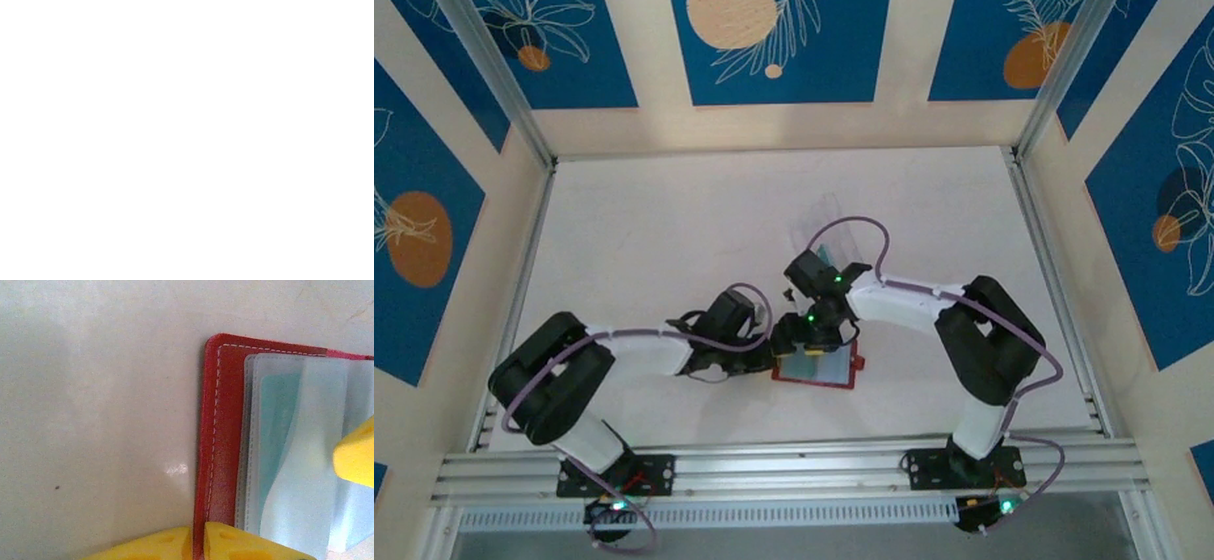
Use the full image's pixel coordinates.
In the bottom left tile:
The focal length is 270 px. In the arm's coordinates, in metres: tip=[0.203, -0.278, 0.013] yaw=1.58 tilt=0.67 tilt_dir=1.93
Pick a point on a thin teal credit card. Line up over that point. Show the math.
Thin teal credit card: pixel (275, 429)
Going straight down, the gripper lands at: (195, 534)
Offset right in the image ≈ 0.029 m
Offset up in the image ≈ 0.035 m
Image right, in the arm's axes = (cos(yaw), sin(yaw)) = (cos(1.58), sin(1.58)) = (-0.009, 1.000)
Image up, in the arm's axes = (-sin(yaw), cos(yaw)) = (-1.000, -0.009)
Move = offset right × image right + offset up × image up = 0.029 × (-0.009, 1.000) + 0.035 × (-1.000, -0.009) = (-0.035, 0.029) m
Target = tip + move = (0.203, -0.278) + (-0.035, 0.029) = (0.168, -0.249) m
Length of the move = √((-0.035)² + 0.029²) = 0.045 m
Lined up before moving (within 0.02 m)? 0.045 ≥ 0.02, so no
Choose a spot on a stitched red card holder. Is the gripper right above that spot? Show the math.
Stitched red card holder: pixel (221, 429)
Going straight down, the gripper lands at: (195, 534)
Offset right in the image ≈ 0.008 m
Offset up in the image ≈ 0.037 m
Image right, in the arm's axes = (cos(yaw), sin(yaw)) = (cos(1.58), sin(1.58)) = (-0.009, 1.000)
Image up, in the arm's axes = (-sin(yaw), cos(yaw)) = (-1.000, -0.009)
Move = offset right × image right + offset up × image up = 0.008 × (-0.009, 1.000) + 0.037 × (-1.000, -0.009) = (-0.037, 0.008) m
Target = tip + move = (0.203, -0.278) + (-0.037, 0.008) = (0.166, -0.270) m
Length of the move = √((-0.037)² + 0.008²) = 0.038 m
Lined up (within 0.02 m)? 0.038 ≥ 0.02, so no
